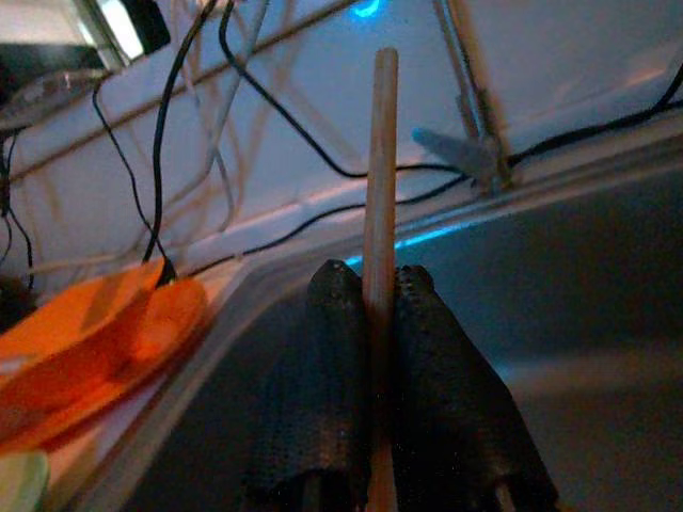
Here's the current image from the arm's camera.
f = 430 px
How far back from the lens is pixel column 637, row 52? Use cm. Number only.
38.0
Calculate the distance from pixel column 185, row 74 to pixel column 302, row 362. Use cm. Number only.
44.5
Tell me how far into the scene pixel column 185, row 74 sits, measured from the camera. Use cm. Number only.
43.2
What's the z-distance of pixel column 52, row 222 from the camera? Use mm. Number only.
593
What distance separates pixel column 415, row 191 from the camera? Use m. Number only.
0.453
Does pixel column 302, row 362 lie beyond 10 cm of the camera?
nope
